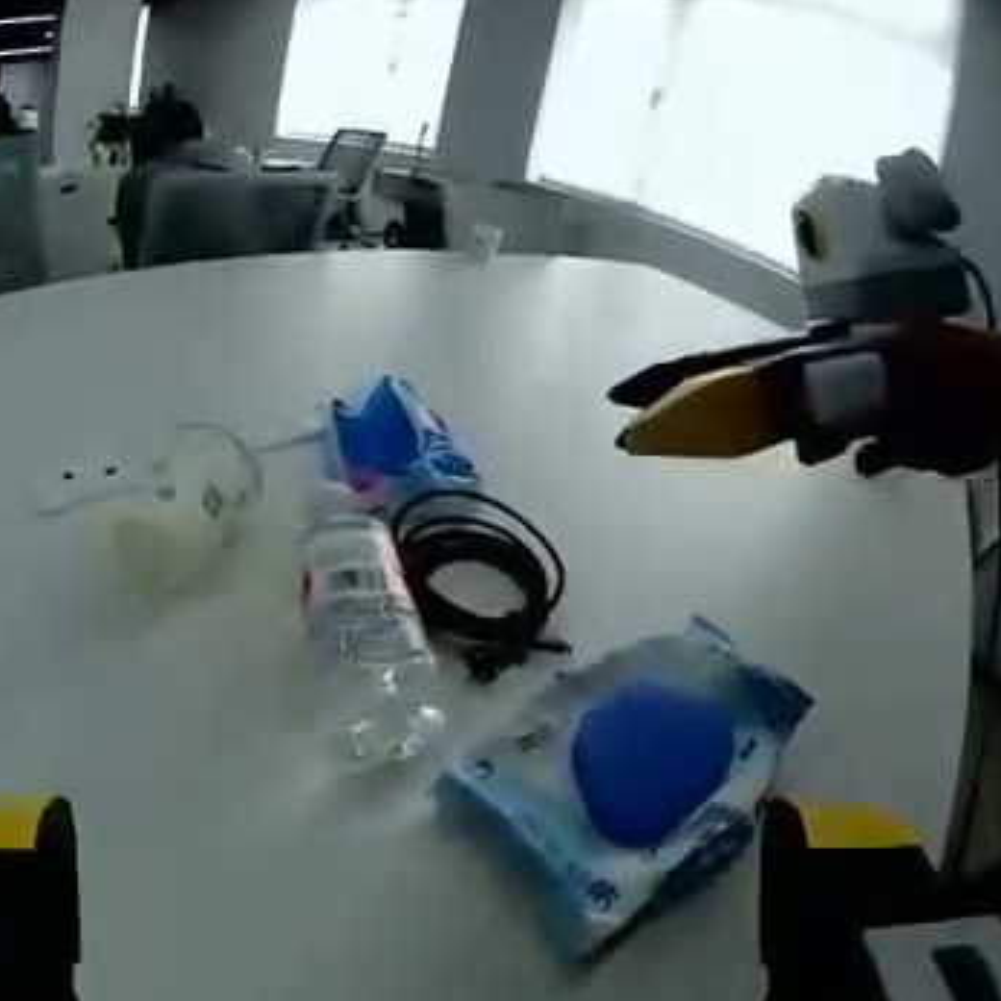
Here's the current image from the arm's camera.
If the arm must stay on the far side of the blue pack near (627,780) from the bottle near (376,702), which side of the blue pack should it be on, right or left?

right

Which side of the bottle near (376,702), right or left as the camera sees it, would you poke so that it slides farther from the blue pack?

right

